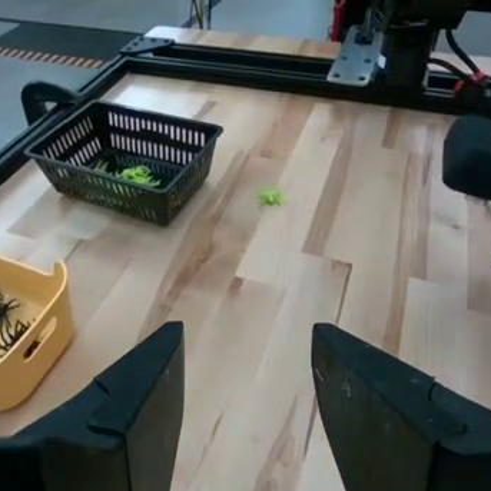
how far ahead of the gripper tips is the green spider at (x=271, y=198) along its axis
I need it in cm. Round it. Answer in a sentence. For the fingertips to be even with the green spider at (x=271, y=198), the arm must advance 34 centimetres.
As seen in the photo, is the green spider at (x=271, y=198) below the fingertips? No.
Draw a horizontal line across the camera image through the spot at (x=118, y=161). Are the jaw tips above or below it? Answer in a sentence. The jaw tips appear below the spot at (x=118, y=161) in the camera image.
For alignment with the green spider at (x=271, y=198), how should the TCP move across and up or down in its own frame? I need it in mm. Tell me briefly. The gripper should go 49 millimetres right and 39 millimetres down.
